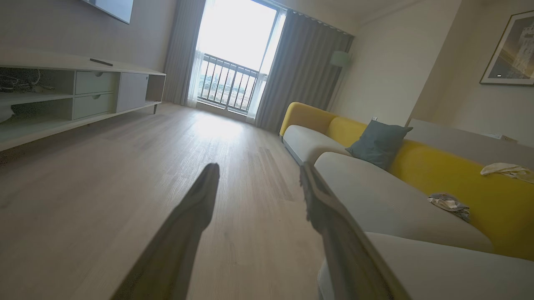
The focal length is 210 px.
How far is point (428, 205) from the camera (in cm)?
111.2
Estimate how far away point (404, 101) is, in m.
2.353
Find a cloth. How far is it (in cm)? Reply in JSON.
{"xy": [444, 200], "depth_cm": 114.2}
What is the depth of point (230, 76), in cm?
380.1
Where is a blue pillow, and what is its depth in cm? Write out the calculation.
Position in the image: (377, 146)
Endpoints: (364, 131), (398, 151)
Size in pixels = √((398 − 364)² + (151 − 131)²) = 39 px
Physical size ≈ 36.3 cm
Distance from the camera = focal length × physical size / size in pixels = 210 × 36.3 / 39 = 195.5 cm
